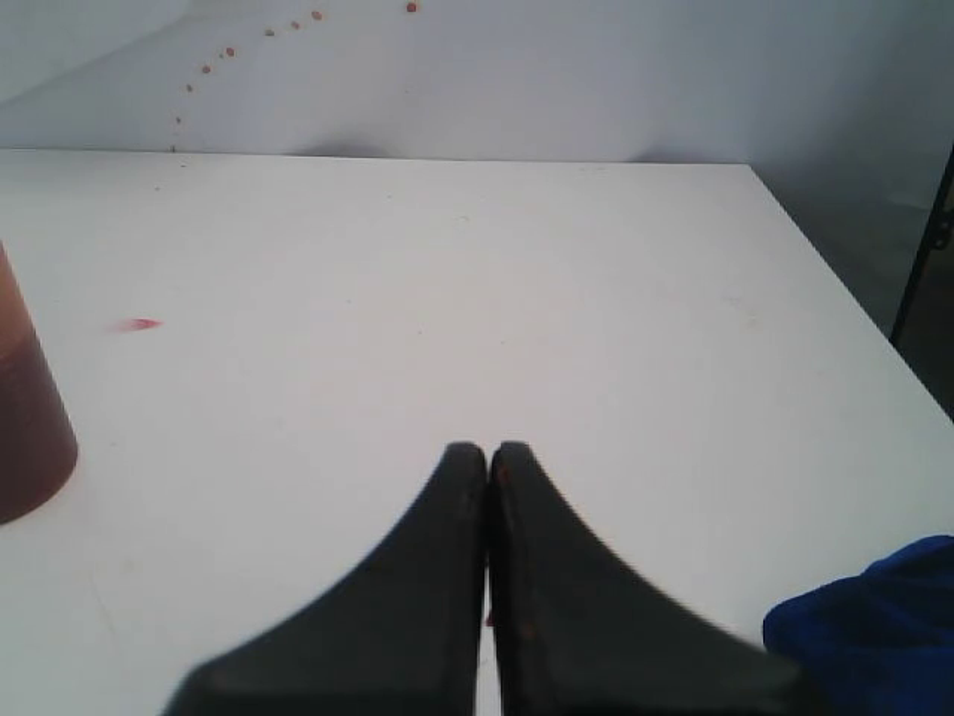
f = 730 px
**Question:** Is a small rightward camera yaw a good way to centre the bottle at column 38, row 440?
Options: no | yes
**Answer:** no

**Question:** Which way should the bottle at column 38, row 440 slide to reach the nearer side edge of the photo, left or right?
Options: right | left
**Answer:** left

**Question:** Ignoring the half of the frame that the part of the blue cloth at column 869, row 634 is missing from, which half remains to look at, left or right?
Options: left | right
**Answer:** right

